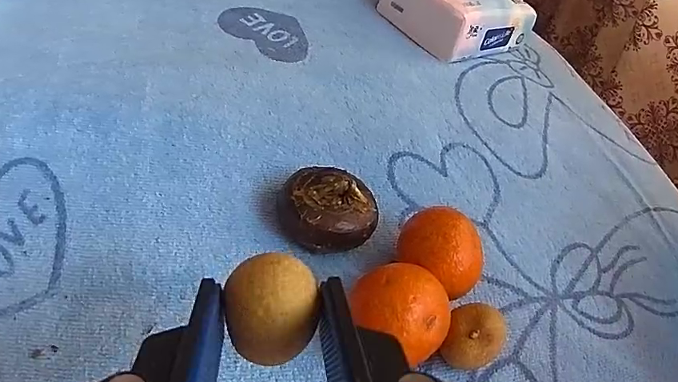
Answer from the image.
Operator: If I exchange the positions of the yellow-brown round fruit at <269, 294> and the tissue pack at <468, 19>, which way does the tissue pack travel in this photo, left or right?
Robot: left
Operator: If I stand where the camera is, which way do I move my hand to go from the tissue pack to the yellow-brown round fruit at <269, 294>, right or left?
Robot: left
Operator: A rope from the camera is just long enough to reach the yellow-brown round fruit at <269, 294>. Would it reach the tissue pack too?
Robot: no
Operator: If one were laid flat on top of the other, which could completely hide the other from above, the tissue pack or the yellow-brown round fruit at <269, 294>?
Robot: the tissue pack
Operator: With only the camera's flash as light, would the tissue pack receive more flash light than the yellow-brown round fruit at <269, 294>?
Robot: no
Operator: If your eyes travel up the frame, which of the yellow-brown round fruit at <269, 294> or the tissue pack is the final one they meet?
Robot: the tissue pack
